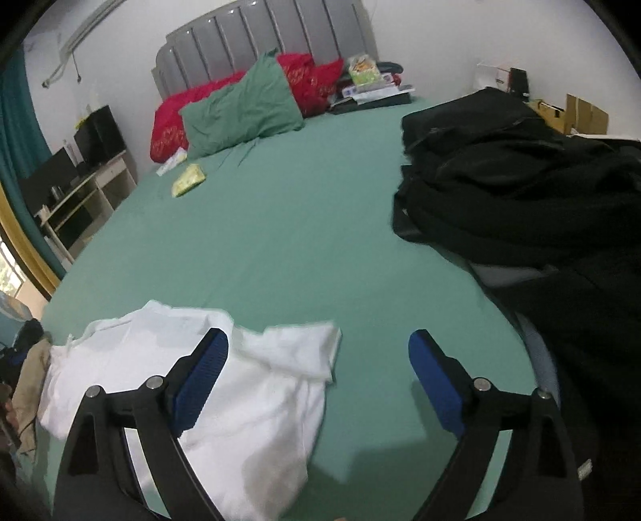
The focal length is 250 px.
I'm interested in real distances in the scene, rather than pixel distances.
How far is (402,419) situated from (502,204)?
211 millimetres

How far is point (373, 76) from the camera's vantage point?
32.93 inches

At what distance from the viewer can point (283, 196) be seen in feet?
1.436

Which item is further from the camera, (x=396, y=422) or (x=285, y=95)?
(x=285, y=95)

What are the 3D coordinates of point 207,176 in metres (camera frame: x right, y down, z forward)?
(-0.346, -0.276, 0.688)

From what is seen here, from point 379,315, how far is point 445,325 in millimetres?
64

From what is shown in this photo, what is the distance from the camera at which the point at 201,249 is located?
1.269 feet

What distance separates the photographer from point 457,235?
9.44 inches

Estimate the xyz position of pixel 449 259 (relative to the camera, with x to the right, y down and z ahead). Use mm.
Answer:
(145, -6, 247)

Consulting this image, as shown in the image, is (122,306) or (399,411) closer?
(399,411)

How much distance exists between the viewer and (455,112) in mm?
314

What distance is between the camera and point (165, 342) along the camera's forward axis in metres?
0.249

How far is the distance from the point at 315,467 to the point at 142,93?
2213 mm

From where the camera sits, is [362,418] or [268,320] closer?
[362,418]

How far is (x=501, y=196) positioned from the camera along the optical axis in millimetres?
191

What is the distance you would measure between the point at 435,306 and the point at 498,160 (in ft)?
0.629

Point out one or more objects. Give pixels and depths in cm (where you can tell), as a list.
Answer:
- grey headboard [256, 36]
- yellow packet [188, 180]: 63.2 cm

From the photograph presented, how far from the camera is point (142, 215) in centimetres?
64.4
